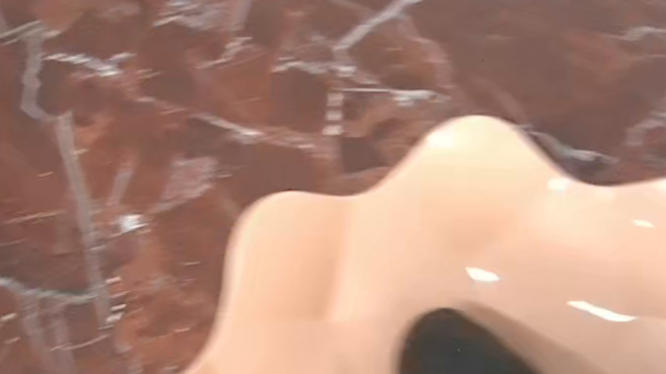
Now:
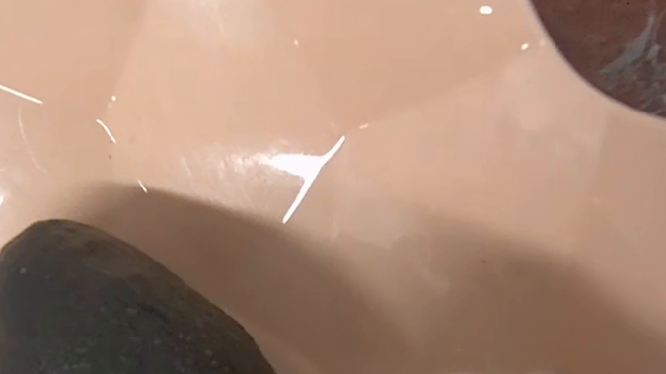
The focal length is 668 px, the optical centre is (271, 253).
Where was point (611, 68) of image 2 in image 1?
out of view
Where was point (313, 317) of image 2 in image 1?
out of view
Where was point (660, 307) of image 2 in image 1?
out of view
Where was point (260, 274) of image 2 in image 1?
out of view
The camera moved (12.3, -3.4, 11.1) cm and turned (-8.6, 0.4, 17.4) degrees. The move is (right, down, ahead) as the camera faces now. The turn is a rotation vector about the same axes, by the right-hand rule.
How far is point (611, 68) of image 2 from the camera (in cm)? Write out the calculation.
In image 1: out of view, so can't triangulate
Depth by eye ≈ 17.5 cm
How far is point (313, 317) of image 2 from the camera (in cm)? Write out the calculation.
In image 1: out of view, so can't triangulate
Depth by eye ≈ 16.9 cm
